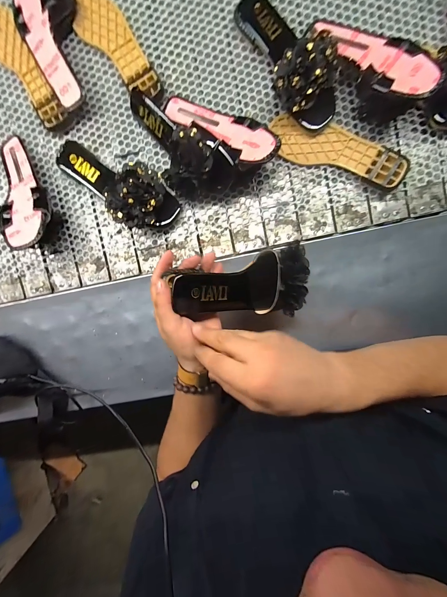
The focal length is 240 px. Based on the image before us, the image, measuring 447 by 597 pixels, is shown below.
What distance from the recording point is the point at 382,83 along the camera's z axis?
1.269 feet

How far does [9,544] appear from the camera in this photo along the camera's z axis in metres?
1.039

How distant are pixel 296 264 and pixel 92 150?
46.4cm

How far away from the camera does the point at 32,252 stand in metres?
0.511

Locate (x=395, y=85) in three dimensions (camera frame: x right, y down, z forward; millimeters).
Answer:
(261, -320, 379)

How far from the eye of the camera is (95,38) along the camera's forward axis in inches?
18.60

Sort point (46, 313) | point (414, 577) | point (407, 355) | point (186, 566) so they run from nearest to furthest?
point (414, 577) → point (186, 566) → point (407, 355) → point (46, 313)

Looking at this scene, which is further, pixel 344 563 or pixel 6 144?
pixel 6 144

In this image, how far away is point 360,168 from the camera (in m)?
0.444

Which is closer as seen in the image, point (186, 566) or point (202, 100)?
point (186, 566)

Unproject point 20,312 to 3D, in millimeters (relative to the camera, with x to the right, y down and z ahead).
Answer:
(-414, 32, 482)

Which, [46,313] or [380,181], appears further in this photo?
[46,313]

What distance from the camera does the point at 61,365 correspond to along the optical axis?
488mm

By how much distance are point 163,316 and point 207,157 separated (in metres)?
0.282

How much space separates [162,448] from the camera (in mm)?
395

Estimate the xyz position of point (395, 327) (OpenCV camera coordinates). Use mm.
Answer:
(324, 57, 446)

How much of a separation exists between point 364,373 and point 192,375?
213 millimetres

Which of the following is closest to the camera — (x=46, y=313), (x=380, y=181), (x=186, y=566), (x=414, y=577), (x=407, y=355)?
(x=414, y=577)

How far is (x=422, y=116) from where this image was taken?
44.0 cm

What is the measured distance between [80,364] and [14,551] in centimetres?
138.3

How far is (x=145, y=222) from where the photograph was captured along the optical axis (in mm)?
445

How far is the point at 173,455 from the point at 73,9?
813 mm

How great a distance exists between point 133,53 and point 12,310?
1.783 ft
